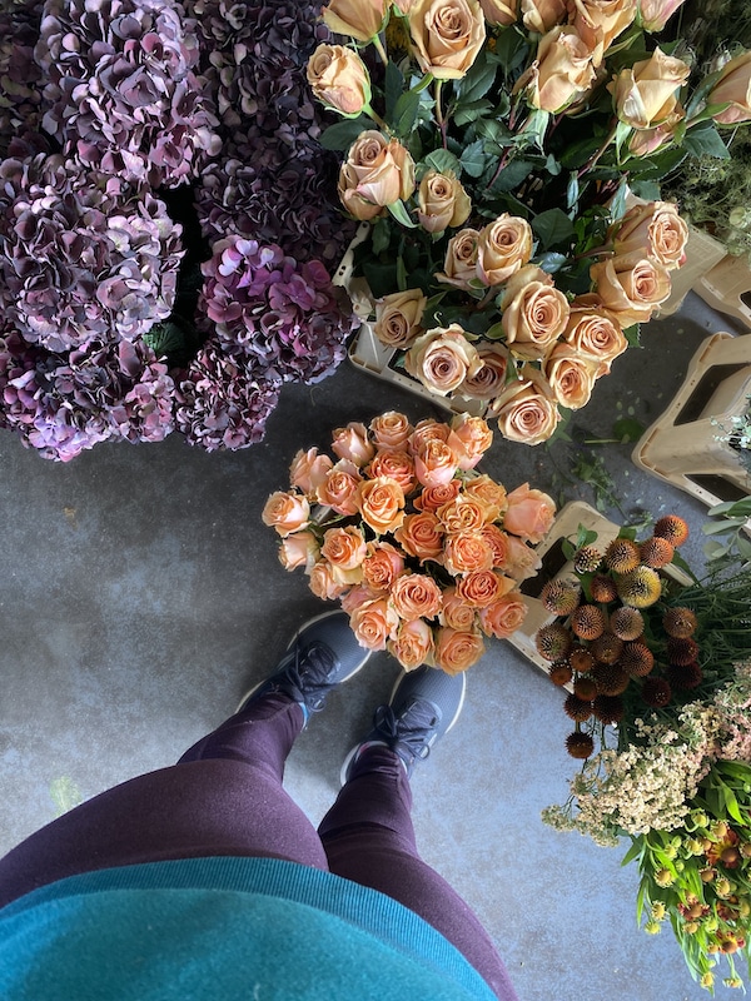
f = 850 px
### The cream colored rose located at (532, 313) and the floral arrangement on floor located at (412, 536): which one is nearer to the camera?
The cream colored rose is the nearer one.

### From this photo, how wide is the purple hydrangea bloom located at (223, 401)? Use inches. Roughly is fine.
Somewhere near 5 in.

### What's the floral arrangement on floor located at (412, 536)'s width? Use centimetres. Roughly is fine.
It's about 28 cm across.

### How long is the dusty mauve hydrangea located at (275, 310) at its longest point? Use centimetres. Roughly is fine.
close to 16 cm

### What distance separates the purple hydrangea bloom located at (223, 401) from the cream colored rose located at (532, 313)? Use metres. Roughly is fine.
Approximately 0.36 m.

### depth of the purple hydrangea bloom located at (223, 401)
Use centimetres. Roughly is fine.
Maybe 90 cm.

